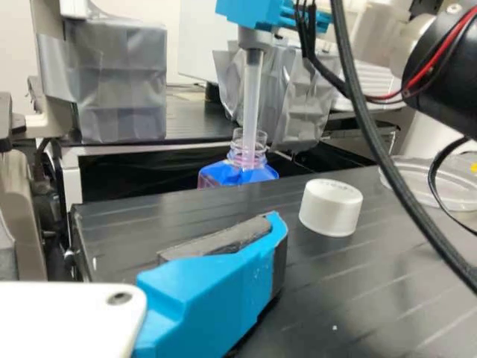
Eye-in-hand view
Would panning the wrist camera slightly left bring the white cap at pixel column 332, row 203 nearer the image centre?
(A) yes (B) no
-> B
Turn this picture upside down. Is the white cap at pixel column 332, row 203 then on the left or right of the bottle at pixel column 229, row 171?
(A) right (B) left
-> B
